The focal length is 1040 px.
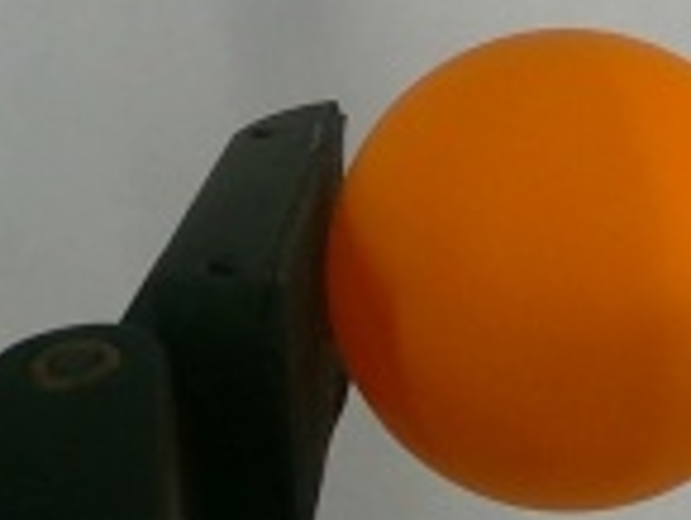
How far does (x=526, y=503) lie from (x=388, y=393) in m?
0.02

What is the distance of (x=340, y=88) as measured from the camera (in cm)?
23.8

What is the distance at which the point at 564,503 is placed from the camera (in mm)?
91

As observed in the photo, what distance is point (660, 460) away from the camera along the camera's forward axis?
8.6cm

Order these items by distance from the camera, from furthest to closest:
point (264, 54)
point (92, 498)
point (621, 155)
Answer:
point (264, 54), point (621, 155), point (92, 498)

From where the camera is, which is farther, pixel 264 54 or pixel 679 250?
pixel 264 54

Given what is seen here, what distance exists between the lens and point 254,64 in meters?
0.24

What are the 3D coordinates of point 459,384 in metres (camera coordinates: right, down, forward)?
(0.010, 0.010, 0.086)

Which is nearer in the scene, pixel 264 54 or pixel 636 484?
pixel 636 484

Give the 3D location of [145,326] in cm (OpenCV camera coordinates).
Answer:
(-1.4, 0.5, 8.0)

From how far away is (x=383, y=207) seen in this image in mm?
90

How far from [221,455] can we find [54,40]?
0.613 ft

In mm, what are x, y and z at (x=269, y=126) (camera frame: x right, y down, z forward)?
(-8, -14, 108)

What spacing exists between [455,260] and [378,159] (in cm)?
1.3

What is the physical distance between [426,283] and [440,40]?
15.7 cm

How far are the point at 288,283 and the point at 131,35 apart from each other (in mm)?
178

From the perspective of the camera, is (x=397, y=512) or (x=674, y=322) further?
(x=397, y=512)

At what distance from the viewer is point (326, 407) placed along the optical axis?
0.09m

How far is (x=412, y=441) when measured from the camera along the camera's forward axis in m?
0.09

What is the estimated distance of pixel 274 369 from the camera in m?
0.08

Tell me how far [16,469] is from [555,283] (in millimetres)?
41

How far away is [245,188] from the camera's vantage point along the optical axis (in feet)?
0.30

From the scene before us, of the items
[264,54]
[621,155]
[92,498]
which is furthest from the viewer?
[264,54]
